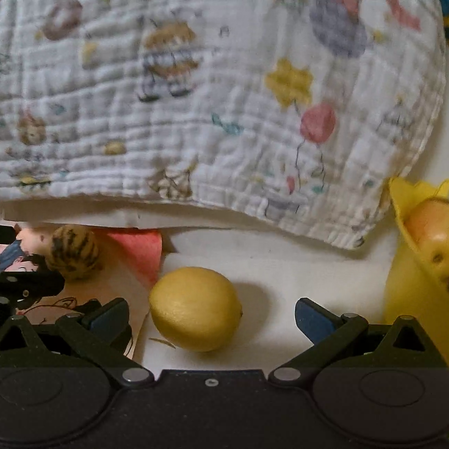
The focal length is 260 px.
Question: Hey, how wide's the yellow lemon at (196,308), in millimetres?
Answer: 61 millimetres.

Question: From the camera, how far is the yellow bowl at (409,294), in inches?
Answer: 4.8 inches.

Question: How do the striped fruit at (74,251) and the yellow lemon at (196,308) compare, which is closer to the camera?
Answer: The yellow lemon.

